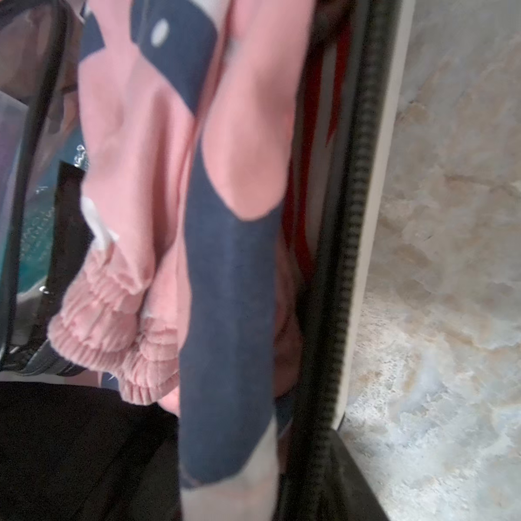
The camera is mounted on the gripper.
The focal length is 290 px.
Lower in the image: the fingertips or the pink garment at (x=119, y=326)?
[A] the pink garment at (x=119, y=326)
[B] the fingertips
B
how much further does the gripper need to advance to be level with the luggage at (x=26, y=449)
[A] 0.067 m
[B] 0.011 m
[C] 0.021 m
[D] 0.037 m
D
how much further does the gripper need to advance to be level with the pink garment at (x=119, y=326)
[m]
0.014 m
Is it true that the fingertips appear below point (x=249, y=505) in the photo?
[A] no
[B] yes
A
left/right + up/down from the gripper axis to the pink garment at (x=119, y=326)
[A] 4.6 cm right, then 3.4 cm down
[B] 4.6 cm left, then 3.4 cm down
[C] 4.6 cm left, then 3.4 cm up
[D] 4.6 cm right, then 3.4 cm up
C
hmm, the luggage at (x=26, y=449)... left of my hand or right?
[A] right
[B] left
B
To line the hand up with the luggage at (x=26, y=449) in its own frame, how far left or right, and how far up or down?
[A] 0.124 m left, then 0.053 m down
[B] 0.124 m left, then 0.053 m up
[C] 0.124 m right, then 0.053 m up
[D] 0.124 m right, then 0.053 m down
A
